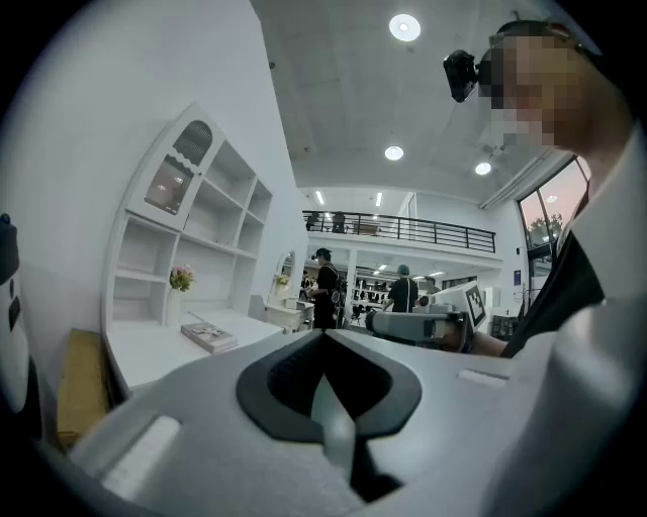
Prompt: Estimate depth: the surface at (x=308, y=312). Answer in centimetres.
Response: 217 centimetres

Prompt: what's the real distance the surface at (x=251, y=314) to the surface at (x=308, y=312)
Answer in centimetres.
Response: 86 centimetres

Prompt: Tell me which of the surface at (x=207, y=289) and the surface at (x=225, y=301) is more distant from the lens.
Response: The surface at (x=225, y=301)

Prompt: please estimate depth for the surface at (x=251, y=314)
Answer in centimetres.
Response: 158 centimetres

